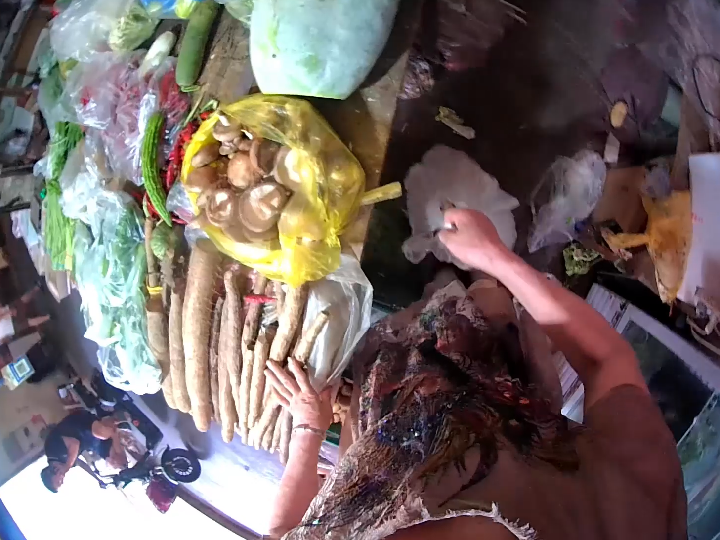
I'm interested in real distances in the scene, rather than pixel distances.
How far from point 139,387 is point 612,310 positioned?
142.5 centimetres

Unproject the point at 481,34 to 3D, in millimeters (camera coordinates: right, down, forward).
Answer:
(402, -791, 731)

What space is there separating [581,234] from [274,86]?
42.47 inches

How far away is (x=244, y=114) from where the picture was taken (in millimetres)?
354

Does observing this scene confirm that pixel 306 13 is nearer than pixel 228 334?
Yes

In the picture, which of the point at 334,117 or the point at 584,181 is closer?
the point at 334,117

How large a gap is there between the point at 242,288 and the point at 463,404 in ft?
1.356

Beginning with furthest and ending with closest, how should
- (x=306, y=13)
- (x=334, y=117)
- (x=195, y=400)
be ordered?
(x=195, y=400) > (x=334, y=117) > (x=306, y=13)

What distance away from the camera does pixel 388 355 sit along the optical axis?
0.597 m

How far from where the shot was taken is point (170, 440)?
207.3cm

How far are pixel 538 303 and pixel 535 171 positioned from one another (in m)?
0.830

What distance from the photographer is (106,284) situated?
1.948 ft

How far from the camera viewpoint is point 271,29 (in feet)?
0.866

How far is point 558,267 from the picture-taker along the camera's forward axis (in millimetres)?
963

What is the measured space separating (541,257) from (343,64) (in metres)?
0.989

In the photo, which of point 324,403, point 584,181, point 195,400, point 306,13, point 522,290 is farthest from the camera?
point 584,181

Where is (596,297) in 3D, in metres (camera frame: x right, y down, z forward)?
(0.824, 0.102, 0.822)

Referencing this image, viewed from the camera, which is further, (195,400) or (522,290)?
(195,400)

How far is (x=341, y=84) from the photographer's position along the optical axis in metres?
0.329

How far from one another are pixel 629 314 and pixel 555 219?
0.442 meters

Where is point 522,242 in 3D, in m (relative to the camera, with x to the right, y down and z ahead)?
(0.602, -0.098, 1.013)

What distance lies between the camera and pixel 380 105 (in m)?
0.395

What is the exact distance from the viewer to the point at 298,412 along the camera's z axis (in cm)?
51.7
